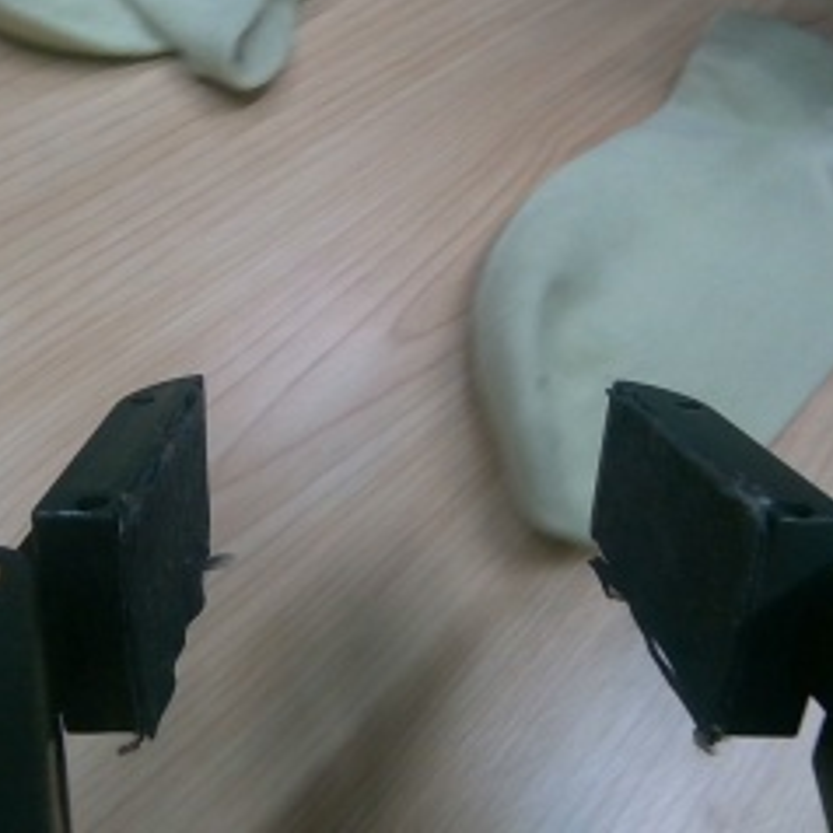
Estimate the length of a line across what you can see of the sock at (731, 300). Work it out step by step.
Real span ≈ 7.9 cm
Edge pixels: (606, 145), (808, 396)
Span in the image = √((808 - 606)² + (396 - 145)²) = 322 px
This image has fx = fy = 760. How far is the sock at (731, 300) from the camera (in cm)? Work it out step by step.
Depth = focal length · real span / span in the image = 760 · 7.9 / 322 = 18.6 cm
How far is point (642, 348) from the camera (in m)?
0.163
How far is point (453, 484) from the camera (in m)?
0.143
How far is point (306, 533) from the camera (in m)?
0.135
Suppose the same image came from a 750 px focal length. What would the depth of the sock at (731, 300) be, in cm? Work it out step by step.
Depth = focal length · real span / span in the image = 750 · 7.9 / 322 = 18.4 cm
